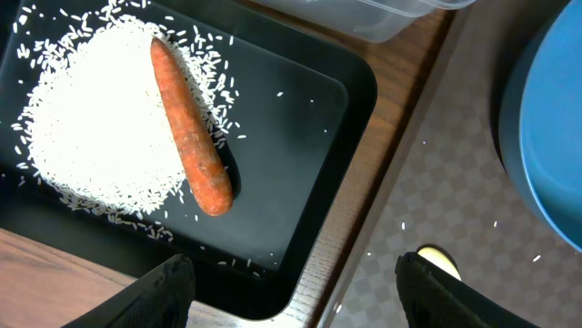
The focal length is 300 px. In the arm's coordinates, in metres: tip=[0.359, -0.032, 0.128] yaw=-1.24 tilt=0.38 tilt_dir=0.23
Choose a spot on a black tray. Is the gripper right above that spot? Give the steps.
Black tray: pixel (287, 163)
Where the gripper would land: (284, 195)
Gap right in the picture ≈ 0.002 m
Gap up in the picture ≈ 0.025 m
Picture right, in the arm's axes = (cos(yaw), sin(yaw)) = (cos(-1.24), sin(-1.24)) = (0.325, -0.946)
Picture up, in the arm's axes = (-sin(yaw), cos(yaw)) = (0.946, 0.325)
Move = gap right × picture right + gap up × picture up = 0.002 × (0.325, -0.946) + 0.025 × (0.946, 0.325) = (0.024, 0.006) m
New position = tip + move = (0.359, -0.032) + (0.024, 0.006) = (0.383, -0.026) m
Distance to move = √(0.024² + 0.006²) = 0.025 m
Lined up (within 0.02 m)? 0.025 ≥ 0.02, so no
